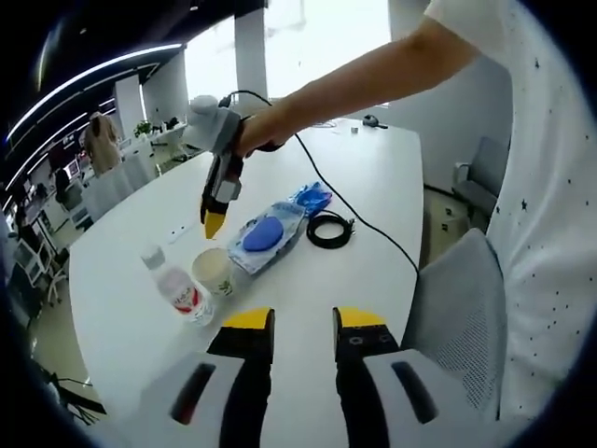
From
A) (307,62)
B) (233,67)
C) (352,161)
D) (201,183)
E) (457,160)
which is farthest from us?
(233,67)

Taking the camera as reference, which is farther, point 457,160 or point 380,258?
point 457,160

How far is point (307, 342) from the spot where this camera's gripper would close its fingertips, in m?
0.204

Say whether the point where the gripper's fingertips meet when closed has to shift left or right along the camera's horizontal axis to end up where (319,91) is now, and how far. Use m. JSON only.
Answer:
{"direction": "right", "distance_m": 0.021}

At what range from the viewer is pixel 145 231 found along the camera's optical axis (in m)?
0.487

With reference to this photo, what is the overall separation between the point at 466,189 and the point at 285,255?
5.872 ft

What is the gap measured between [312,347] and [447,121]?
243.3 cm

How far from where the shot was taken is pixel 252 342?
0.074m

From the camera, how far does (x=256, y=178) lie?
0.711 m

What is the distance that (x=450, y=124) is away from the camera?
154.2 cm

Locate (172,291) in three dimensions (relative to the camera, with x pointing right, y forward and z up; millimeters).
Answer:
(-179, 211, -94)

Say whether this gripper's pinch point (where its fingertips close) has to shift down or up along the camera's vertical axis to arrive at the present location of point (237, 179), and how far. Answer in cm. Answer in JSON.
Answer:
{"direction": "up", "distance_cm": 11.0}

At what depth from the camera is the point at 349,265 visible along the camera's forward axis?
0.394 metres

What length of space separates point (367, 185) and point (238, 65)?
125.27 inches

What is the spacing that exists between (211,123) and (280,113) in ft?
0.298

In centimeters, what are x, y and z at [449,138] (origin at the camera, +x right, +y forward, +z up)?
(166.3, 164.2, 95.6)

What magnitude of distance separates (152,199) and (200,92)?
3845 millimetres

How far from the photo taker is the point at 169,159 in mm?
3432

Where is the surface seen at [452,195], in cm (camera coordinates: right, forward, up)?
(191.4, 197.8, 34.2)

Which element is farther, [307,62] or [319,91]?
[307,62]

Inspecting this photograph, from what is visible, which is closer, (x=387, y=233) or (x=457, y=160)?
(x=387, y=233)

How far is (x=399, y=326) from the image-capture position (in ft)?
0.912

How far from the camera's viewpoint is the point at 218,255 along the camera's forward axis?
32.0cm

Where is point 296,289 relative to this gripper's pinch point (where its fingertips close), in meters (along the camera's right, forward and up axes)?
(-0.012, 0.228, -0.076)

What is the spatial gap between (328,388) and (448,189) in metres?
2.607

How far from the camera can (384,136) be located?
4.024 feet

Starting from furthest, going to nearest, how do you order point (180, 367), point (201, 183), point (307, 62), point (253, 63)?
1. point (253, 63)
2. point (307, 62)
3. point (201, 183)
4. point (180, 367)
